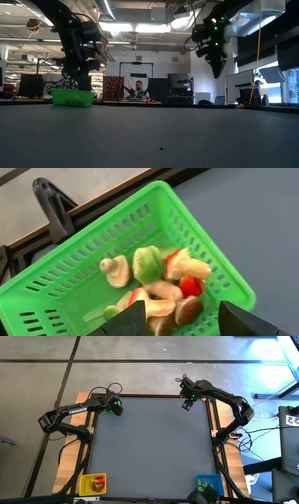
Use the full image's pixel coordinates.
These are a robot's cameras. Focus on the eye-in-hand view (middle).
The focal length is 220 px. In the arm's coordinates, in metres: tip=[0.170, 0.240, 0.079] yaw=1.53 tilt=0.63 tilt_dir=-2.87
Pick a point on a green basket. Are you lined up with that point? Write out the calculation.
Green basket: at (48, 317)
Going straight down, the gripper lands at: (194, 317)
Offset right in the image ≈ -0.126 m
Offset up in the image ≈ 0.001 m
Image right, in the arm's axes = (cos(yaw), sin(yaw)) = (cos(1.53), sin(1.53)) = (0.041, 0.999)
Image up, in the arm's axes = (-sin(yaw), cos(yaw)) = (-0.999, 0.041)
Move = offset right · image right + offset up · image up = -0.126 · (0.041, 0.999) + 0.001 · (-0.999, 0.041) = (-0.006, -0.126) m
Goal = tip + move = (0.170, 0.240) + (-0.006, -0.126) = (0.164, 0.114) m
Length of the move = √((-0.006)² + (-0.126)²) = 0.126 m
Lined up (within 0.02 m)? 0.126 ≥ 0.02, so no
